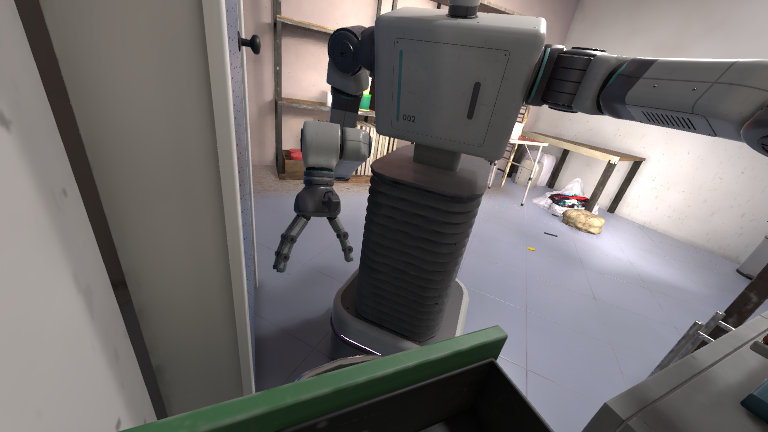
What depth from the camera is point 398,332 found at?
88.5cm

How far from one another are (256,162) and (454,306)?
2.685 m

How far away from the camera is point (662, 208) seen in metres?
2.957

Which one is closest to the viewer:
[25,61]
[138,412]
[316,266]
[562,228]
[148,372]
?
[25,61]

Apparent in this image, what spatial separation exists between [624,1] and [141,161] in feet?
15.938

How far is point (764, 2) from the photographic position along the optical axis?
7.601ft

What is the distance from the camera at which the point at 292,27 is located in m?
2.554

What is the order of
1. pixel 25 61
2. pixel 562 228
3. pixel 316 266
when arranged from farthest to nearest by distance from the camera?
pixel 562 228 → pixel 316 266 → pixel 25 61

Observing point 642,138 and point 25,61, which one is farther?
point 642,138

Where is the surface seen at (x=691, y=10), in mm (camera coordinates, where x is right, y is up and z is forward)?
(3032, 2026, 2702)

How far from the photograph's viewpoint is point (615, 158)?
2.615 meters

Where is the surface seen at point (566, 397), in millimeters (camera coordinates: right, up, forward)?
(702, -698, 1054)

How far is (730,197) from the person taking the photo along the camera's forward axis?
2.528 m

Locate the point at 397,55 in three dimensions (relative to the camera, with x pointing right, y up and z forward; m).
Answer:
(0.030, 0.358, 0.611)

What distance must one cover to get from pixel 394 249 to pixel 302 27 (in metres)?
2.565

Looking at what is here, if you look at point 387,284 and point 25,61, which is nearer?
point 25,61

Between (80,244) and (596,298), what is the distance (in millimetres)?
2179

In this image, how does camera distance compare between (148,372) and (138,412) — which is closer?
(138,412)

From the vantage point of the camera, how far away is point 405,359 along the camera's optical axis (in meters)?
0.235

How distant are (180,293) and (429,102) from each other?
598 mm

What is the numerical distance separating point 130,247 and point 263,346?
2.997 ft

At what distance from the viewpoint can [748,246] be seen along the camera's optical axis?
2447 millimetres

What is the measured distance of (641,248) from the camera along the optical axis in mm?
2494
